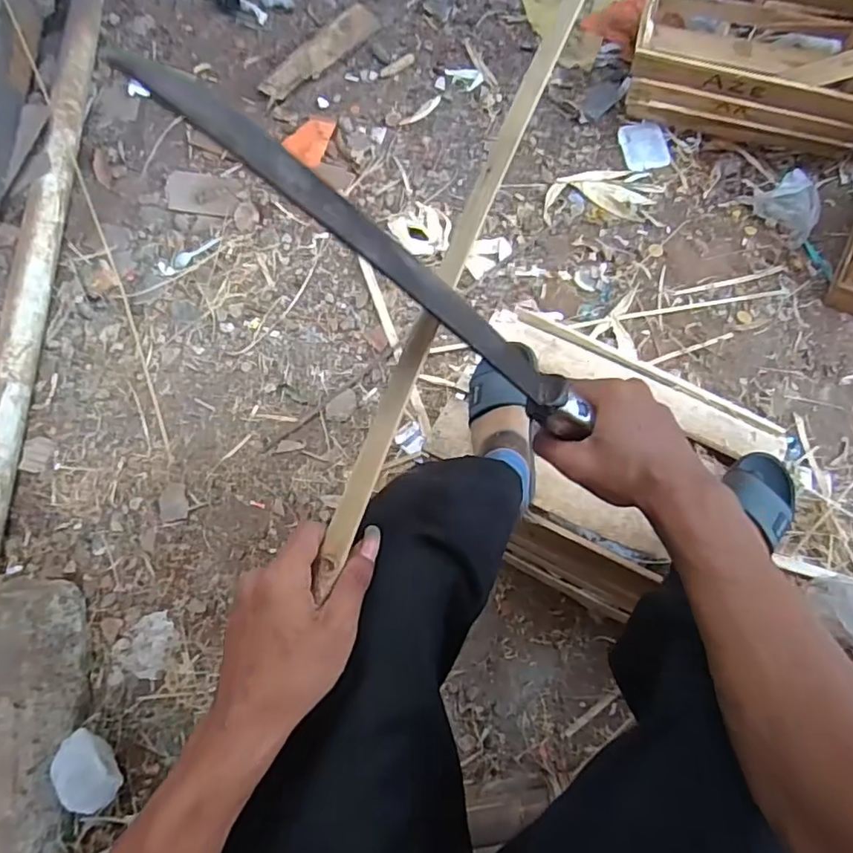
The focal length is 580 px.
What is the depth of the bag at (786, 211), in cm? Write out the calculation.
Edges: (754, 191), (811, 234)
Real span ~ 18.9 cm
Apparent span = sqrt((811 - 754)**2 + (234 - 191)**2) = 71 px
Depth = focal length * real span / apparent span = 580 * 18.9 / 71 = 154.4 cm
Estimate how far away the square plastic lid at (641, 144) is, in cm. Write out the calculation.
Edges: (637, 122), (650, 171)
Real span ~ 14.4 cm
Apparent span = sqrt((650 - 637)**2 + (171 - 122)**2) = 51 px
Depth = focal length * real span / apparent span = 580 * 14.4 / 51 = 163.8 cm
